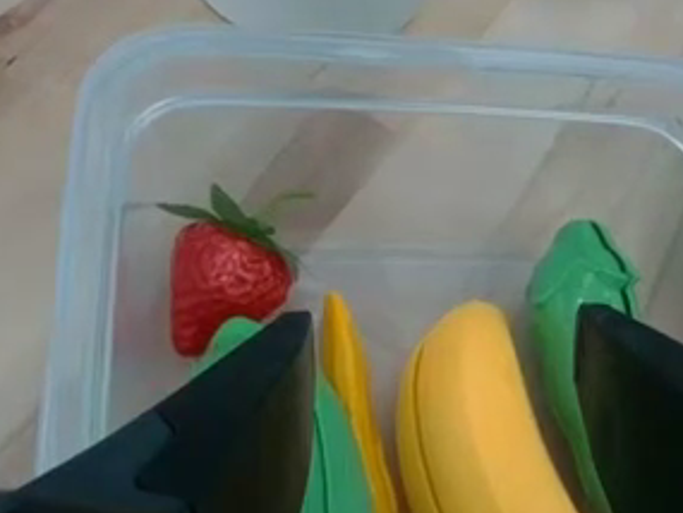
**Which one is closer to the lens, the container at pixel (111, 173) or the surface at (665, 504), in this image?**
The nearer one is the surface at (665, 504).

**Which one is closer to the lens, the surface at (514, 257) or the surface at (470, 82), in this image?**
The nearer one is the surface at (470, 82).

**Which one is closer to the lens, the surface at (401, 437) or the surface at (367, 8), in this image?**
The nearer one is the surface at (401, 437).

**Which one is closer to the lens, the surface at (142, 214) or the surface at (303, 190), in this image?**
The nearer one is the surface at (142, 214).

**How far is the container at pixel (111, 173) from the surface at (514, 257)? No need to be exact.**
~13 cm

